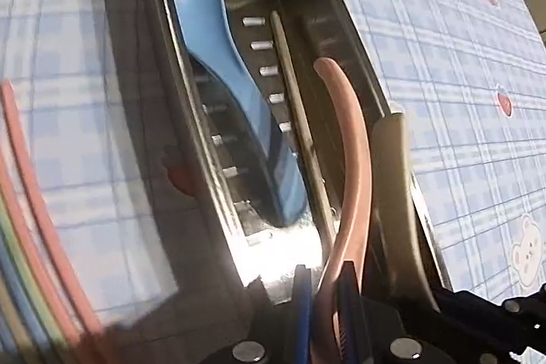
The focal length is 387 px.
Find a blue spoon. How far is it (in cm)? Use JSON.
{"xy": [221, 62], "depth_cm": 16.5}
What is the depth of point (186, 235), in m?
0.155
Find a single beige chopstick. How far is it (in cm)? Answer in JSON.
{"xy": [299, 106], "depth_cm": 19.8}
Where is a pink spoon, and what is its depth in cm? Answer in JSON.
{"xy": [353, 169], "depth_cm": 13.1}
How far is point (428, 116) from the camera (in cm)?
26.3
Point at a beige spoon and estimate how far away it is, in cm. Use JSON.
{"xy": [399, 207], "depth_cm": 15.4}
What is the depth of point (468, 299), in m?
0.148
